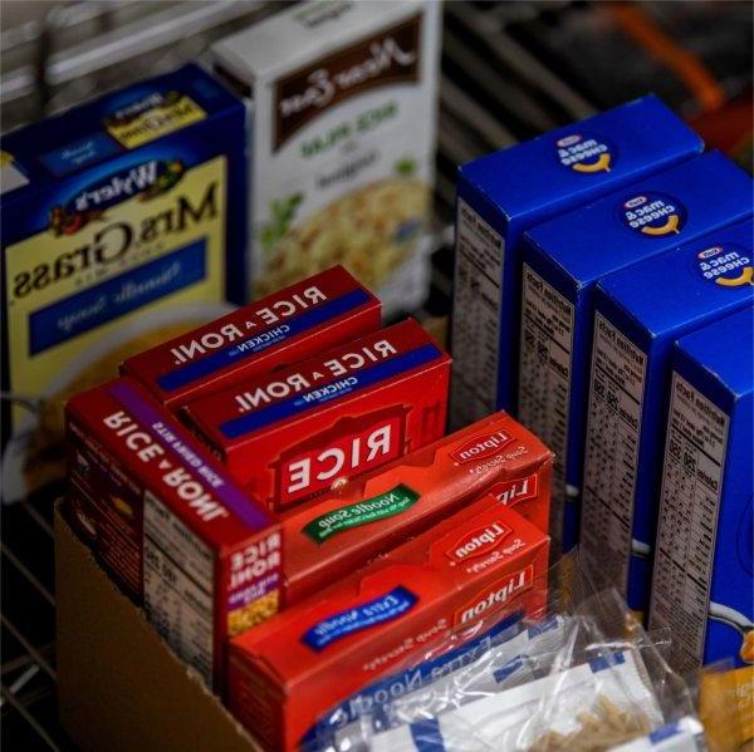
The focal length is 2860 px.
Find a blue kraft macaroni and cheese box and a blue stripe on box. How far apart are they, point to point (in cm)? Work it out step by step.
Blue kraft macaroni and cheese box: at (645, 389), depth ≈ 137.6 cm
Blue stripe on box: at (321, 399), depth ≈ 134.0 cm
Offset in the image plane ≈ 15.5 cm
Depth offset = 137.6 - 134.0 = 3.6 cm
Distance = √(offset in the image plane² + depth offset²) = √(15.5² + 3.6²) = 15.9 cm
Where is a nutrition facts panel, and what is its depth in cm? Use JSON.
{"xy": [688, 519], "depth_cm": 138.9}
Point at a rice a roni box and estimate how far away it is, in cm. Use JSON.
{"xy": [170, 524], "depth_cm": 128.8}
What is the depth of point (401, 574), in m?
1.313
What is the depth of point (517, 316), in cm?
146.8
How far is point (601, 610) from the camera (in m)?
1.384
